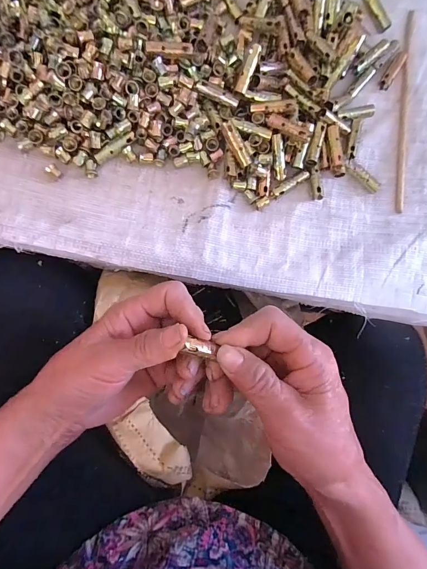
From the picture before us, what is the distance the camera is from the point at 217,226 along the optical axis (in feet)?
0.99

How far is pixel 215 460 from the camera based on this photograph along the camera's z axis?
0.41 metres

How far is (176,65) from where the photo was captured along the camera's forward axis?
11.56 inches

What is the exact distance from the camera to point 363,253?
1.042 feet

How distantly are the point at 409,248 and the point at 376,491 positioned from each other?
21.3 cm

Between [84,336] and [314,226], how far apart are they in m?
0.23

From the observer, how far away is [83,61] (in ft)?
0.90

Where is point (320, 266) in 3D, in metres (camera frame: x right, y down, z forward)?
(0.101, -0.017, 0.313)

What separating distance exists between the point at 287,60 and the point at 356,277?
8.42 inches

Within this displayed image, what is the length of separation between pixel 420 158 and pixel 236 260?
214 millimetres

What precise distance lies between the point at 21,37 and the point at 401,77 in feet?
1.18

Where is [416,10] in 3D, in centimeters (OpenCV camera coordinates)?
(21.3, -28.9, 35.0)

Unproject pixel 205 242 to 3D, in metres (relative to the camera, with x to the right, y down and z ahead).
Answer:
(-0.008, -0.038, 0.299)

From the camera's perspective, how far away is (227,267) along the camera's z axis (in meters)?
0.30

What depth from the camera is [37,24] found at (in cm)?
27.1

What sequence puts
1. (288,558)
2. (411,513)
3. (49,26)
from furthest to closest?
(411,513)
(288,558)
(49,26)

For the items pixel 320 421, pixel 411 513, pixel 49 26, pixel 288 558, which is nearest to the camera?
pixel 320 421

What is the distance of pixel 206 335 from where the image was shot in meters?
0.21

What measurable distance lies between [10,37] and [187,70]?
14.9 centimetres

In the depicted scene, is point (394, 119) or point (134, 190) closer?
point (134, 190)

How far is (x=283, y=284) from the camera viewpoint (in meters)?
0.31

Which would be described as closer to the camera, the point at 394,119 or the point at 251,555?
the point at 251,555

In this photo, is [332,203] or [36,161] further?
[332,203]
